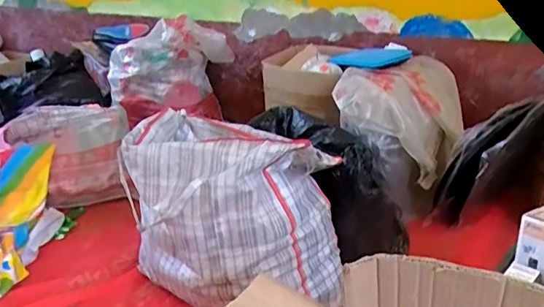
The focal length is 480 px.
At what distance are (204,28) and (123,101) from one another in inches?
16.85

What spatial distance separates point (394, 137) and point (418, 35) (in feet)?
1.640

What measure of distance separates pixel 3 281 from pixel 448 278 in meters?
1.152

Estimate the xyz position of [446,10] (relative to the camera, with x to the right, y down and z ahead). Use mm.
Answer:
(622, -508, 1727)

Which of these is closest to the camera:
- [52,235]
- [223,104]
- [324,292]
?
[324,292]

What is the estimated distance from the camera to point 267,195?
3.211 feet

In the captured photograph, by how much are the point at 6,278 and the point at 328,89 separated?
112.2 cm

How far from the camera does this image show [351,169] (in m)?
1.142

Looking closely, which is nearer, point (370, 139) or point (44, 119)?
point (370, 139)

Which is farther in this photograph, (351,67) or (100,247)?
(351,67)

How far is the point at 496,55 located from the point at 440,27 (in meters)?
0.215

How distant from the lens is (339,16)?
1.900m

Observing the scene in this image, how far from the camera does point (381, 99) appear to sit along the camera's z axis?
1402 millimetres

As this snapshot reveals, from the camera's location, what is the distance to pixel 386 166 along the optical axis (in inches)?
59.09

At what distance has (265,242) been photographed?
98.4cm

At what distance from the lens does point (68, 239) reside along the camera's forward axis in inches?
59.33

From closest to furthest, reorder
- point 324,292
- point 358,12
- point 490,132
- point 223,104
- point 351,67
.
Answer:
point 324,292 → point 490,132 → point 351,67 → point 358,12 → point 223,104

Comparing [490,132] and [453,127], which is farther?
[453,127]

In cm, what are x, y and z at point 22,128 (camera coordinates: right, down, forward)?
(-88.6, -9.0, 172.4)

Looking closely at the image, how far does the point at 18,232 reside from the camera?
4.627ft

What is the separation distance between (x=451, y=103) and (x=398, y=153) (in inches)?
10.74

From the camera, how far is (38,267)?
1.385 metres

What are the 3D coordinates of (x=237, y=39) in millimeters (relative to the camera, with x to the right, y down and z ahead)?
(-150, -494, 2099)
